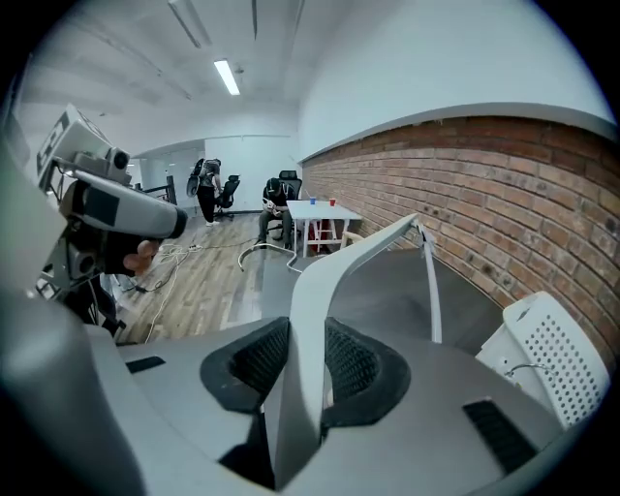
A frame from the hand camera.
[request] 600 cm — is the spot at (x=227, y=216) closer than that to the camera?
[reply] Yes
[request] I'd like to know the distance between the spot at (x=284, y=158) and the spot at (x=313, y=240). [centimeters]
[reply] 319 cm
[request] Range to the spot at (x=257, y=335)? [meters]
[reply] 0.06 m
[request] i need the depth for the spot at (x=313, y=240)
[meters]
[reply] 1.27 m
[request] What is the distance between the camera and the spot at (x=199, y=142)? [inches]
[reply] 114 in
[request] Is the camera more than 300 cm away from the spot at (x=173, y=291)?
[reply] No
